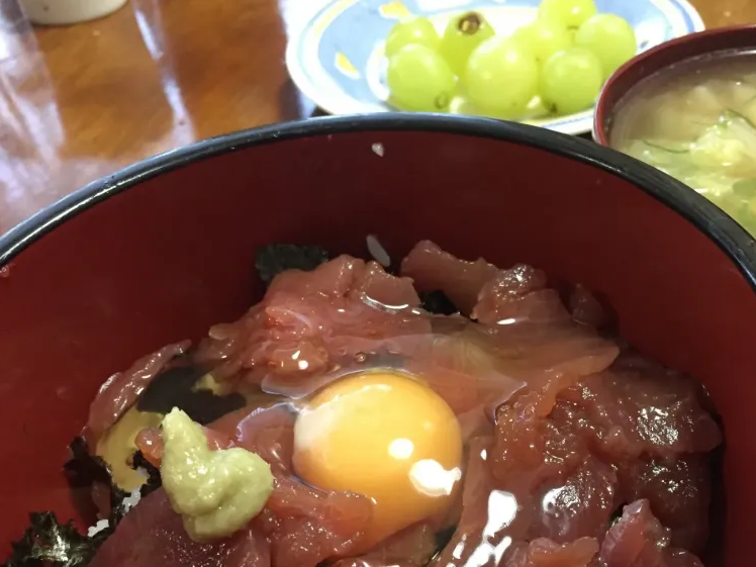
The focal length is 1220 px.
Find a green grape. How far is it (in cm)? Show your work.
Location: (501, 77)
Opposite edges: (501, 117), (502, 37)
Size in pixels = √((502 - 501)² + (117 - 37)²) = 80 px
True size ≈ 2.5 cm
Distance from the camera = focal length · true size / size in pixels = 1220 · 2.5 / 80 = 38.1 cm
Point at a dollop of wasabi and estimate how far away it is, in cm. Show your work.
Location: (210, 480)
Opposite edges: (161, 422), (247, 524)
Size in pixels = √((247 - 161)² + (524 - 422)²) = 133 px
True size ≈ 2.5 cm
Distance from the camera = focal length · true size / size in pixels = 1220 · 2.5 / 133 = 22.9 cm
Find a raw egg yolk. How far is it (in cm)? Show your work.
Location: (382, 448)
Opposite edges: (307, 403), (453, 490)
Size in pixels = √((453 - 307)² + (490 - 403)²) = 170 px
True size ≈ 3.6 cm
Distance from the camera = focal length · true size / size in pixels = 1220 · 3.6 / 170 = 25.8 cm
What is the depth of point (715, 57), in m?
0.328
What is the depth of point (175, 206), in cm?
26.6
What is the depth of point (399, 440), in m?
0.261
